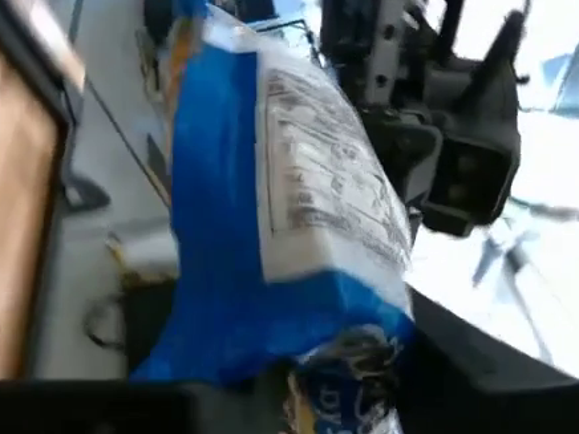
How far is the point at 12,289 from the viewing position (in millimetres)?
447

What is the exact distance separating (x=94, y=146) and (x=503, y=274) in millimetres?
2618

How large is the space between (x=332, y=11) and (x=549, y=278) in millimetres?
2682

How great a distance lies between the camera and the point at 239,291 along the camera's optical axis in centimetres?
8.0

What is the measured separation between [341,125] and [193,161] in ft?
0.120

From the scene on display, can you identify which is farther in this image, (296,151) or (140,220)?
(140,220)

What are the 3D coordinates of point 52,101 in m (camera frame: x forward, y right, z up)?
(0.584, -0.322, 0.157)

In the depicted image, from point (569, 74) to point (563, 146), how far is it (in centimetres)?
38.1

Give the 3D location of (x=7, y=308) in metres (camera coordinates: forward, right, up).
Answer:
(0.432, -0.283, -0.092)

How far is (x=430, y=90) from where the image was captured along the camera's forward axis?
9.58 inches

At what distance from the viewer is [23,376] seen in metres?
0.422

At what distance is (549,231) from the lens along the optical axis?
243.4cm

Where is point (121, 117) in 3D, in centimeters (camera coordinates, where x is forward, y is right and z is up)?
(327.7, -127.7, 75.9)

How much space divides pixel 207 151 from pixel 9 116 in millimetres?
535

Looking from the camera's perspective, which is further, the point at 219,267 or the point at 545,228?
the point at 545,228

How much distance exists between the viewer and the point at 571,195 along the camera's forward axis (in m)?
2.386

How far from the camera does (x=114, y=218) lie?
2.750 m

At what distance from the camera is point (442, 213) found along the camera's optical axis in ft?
0.782

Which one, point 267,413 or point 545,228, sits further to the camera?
point 545,228

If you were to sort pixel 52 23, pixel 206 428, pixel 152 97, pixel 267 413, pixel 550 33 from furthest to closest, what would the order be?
pixel 152 97, pixel 550 33, pixel 52 23, pixel 267 413, pixel 206 428

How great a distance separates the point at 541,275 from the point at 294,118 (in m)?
2.752

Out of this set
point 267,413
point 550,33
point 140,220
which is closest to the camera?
point 267,413

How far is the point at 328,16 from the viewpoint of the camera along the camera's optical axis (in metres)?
0.186
